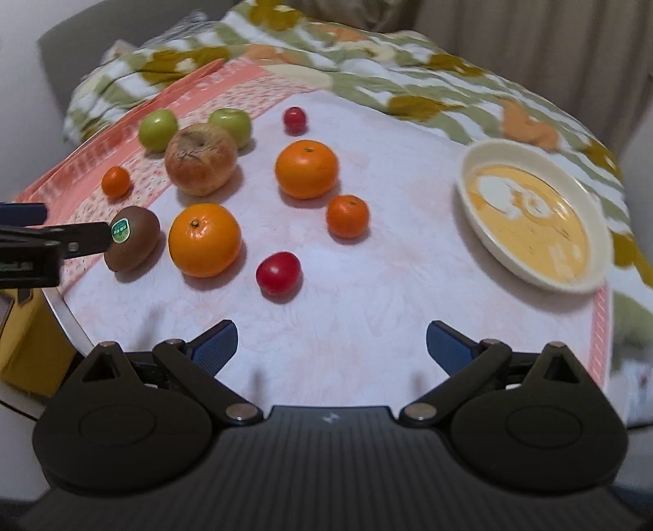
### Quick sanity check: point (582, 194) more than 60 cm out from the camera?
nope

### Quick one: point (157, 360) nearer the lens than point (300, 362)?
yep

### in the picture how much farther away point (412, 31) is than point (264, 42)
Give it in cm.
16.3 cm

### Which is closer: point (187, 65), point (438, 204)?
point (438, 204)

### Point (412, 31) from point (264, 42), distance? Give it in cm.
67.1 cm

